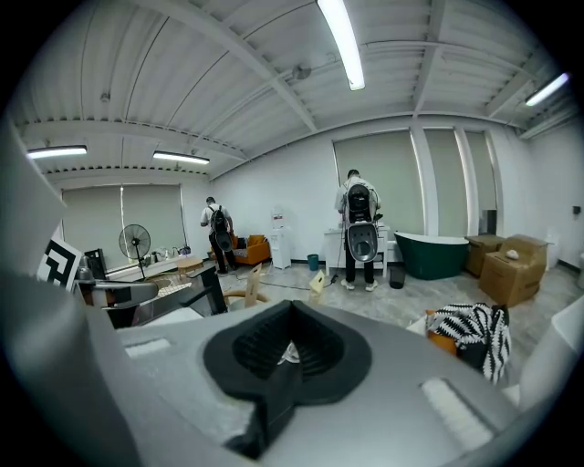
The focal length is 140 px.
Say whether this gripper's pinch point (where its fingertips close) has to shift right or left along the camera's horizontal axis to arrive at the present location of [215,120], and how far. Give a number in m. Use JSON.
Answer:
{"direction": "left", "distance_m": 1.332}

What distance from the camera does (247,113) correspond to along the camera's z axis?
73.06 inches

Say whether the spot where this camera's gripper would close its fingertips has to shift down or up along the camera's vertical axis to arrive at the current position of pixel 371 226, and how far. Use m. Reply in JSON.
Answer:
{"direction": "up", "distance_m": 0.142}

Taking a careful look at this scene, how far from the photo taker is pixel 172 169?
310.7cm

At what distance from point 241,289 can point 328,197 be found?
238.6 centimetres

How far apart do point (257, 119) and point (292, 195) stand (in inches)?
67.58

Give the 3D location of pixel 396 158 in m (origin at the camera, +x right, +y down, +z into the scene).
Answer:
(1.984, -1.454, 2.082)

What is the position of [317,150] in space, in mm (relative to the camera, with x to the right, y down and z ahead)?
(514, -1797, 2662)

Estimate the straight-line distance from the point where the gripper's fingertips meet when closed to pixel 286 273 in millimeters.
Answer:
2683

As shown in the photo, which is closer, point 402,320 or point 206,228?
point 402,320

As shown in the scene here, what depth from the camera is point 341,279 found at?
211.6 cm

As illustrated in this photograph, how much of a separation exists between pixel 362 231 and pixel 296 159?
224.6 centimetres

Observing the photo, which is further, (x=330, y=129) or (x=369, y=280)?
(x=330, y=129)

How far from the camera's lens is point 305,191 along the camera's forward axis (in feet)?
9.577

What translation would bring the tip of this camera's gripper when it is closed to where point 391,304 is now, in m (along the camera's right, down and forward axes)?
(1.149, 0.768, 1.200)

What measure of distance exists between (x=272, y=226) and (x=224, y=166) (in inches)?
104.94

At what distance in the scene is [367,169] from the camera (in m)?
2.384

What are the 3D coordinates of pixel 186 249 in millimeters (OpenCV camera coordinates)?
(-3295, 483, 3638)

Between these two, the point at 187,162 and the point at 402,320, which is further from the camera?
the point at 187,162

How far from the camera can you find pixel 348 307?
1.426 m

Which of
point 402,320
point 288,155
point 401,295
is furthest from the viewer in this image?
point 288,155

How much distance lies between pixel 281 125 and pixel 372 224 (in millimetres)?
2548

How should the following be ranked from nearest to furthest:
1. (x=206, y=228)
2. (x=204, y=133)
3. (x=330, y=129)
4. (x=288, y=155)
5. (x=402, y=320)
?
(x=402, y=320)
(x=204, y=133)
(x=330, y=129)
(x=288, y=155)
(x=206, y=228)

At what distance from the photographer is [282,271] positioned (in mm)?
2789

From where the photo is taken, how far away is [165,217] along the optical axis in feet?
10.651

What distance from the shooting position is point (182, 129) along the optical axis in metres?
1.724

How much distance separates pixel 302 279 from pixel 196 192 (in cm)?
436.9
